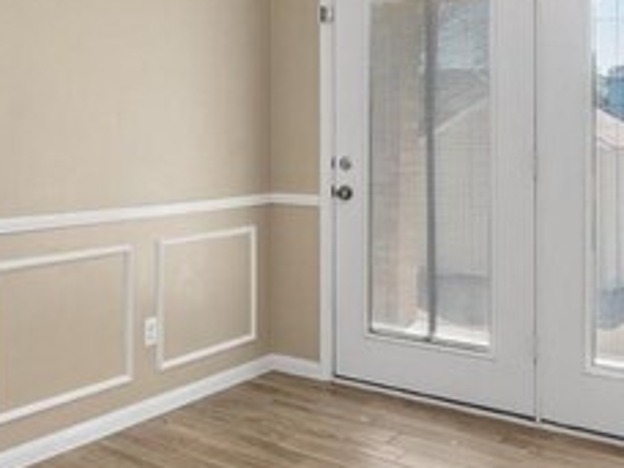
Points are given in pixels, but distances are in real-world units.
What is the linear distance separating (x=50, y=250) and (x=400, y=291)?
1653 millimetres

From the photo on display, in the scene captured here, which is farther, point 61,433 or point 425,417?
point 425,417

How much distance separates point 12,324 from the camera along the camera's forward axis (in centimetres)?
279

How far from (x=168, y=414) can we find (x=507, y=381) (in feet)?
4.59

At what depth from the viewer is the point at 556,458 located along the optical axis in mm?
3317

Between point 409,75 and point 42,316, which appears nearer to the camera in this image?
point 42,316

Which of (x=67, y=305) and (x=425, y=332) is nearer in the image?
(x=67, y=305)

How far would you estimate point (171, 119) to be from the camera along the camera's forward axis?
348cm

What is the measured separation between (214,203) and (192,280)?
37cm

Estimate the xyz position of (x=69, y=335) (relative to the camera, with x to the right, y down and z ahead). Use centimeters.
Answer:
(-92, 38, 304)

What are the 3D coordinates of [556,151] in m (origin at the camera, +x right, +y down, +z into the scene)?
(0.92, -0.34, 3.45)

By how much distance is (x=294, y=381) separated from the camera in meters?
4.08

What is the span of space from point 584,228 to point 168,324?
1697 mm

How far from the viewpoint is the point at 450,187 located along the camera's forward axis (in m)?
3.70

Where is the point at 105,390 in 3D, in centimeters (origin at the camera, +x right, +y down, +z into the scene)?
(-83, 61, 323)

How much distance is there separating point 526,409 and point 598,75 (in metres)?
1.36

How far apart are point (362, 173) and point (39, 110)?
1627 millimetres

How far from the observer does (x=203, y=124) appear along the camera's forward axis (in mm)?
3683

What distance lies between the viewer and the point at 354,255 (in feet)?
13.0

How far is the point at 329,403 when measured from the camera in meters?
3.78

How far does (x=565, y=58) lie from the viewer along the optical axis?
134 inches
